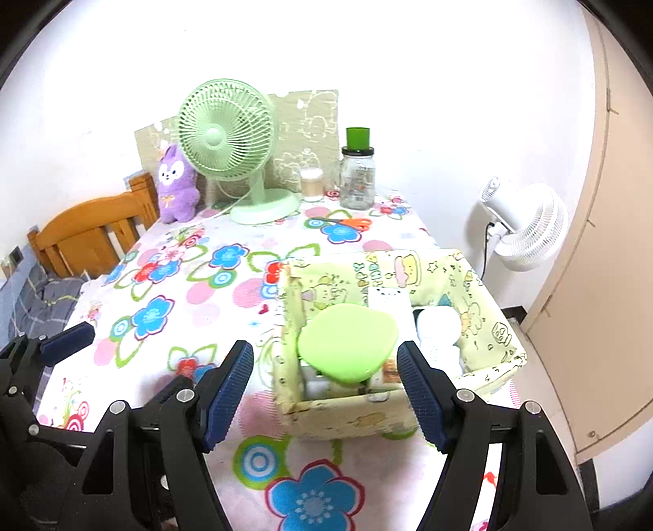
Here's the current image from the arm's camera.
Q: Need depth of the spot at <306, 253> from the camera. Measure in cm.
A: 43.3
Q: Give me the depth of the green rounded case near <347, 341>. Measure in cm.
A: 20.4
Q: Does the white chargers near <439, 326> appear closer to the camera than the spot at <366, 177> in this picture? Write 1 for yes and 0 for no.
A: 1
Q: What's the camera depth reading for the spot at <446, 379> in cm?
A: 8.2
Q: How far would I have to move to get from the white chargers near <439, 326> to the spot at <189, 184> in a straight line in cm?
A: 63.7
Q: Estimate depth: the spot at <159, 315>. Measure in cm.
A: 33.0
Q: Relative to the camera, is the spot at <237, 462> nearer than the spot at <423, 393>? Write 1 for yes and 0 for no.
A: 0
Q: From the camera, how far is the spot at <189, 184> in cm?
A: 55.2
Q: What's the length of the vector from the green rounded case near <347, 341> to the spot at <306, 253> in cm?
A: 25.3
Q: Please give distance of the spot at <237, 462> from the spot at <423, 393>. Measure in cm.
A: 20.4
